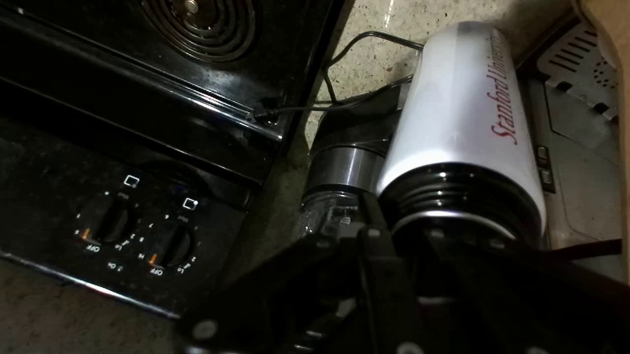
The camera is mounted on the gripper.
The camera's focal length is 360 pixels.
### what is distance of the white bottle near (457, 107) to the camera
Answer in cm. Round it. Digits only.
17

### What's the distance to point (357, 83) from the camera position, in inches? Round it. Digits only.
20

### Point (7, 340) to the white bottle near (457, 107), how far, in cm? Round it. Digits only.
55

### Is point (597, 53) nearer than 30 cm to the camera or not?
no

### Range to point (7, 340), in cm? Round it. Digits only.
43

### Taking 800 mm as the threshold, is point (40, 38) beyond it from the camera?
no

